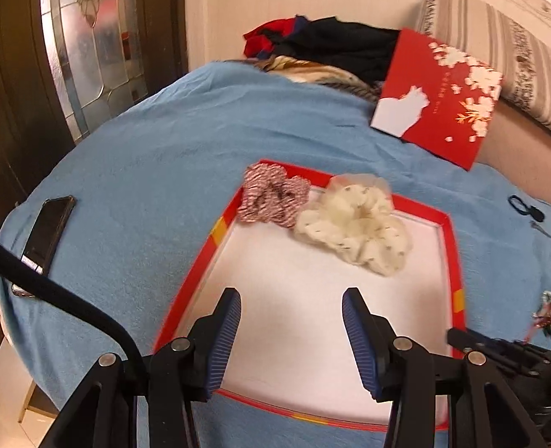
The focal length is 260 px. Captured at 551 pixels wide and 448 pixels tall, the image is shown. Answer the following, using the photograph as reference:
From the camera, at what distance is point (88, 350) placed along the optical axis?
17.9 centimetres

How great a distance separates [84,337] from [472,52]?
0.77m

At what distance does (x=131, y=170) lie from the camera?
0.34 m

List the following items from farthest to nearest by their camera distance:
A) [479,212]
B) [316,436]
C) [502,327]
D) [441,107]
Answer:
[441,107] > [479,212] > [502,327] > [316,436]

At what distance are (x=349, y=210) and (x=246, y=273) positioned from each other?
124mm

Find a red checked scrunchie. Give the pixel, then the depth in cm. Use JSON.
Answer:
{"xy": [271, 198], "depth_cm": 25.9}

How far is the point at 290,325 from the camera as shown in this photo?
21.1cm

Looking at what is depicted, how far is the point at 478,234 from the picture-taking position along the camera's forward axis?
0.971 feet

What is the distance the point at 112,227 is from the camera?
26.9 cm

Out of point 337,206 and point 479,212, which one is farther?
point 479,212

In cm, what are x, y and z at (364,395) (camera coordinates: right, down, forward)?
(7.2, 14.4, 17.2)

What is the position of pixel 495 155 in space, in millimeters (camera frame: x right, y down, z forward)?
(527, -171, 438)

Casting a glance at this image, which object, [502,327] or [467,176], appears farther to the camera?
[467,176]

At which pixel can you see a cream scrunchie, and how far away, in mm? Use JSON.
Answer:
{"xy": [353, 228], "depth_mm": 248}

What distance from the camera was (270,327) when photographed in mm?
210

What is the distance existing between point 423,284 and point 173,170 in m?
0.35

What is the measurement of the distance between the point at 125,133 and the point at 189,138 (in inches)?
5.75

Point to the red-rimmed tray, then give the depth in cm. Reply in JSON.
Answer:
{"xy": [452, 257], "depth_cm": 25.0}

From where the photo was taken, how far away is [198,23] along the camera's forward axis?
0.81 metres

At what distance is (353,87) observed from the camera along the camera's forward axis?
52.7 centimetres
